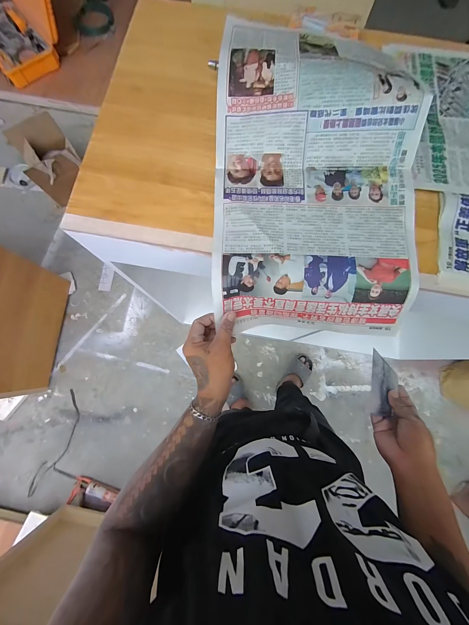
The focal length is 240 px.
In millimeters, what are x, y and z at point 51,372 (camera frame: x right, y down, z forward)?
(-949, 311, 1248)

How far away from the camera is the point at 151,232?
381 mm

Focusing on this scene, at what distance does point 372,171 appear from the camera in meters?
0.396

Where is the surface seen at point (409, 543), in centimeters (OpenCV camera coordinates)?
(18.9, 25.1, 26.1)

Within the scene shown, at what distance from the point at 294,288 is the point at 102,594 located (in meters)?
0.386

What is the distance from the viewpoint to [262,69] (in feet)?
1.241

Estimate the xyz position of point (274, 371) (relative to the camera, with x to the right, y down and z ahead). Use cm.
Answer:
(21.6, 31.8, 129.4)

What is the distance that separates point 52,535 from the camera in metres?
0.930

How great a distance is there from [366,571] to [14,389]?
1362 mm

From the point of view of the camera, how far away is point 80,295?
1353 millimetres

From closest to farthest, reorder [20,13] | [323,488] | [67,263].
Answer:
[323,488] → [67,263] → [20,13]

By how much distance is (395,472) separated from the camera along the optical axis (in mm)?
376

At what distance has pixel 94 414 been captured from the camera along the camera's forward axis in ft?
4.030

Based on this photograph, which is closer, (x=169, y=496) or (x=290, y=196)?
(x=169, y=496)

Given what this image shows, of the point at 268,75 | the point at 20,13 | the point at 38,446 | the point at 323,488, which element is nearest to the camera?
the point at 323,488

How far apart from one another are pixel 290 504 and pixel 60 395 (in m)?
1.395

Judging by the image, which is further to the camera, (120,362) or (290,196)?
(120,362)

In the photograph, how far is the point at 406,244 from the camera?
0.380m

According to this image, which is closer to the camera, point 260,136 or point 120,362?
point 260,136

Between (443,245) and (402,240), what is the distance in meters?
0.078

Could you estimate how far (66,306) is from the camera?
52.06 inches

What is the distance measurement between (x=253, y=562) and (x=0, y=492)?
1572 millimetres

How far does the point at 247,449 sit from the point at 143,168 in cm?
49.3
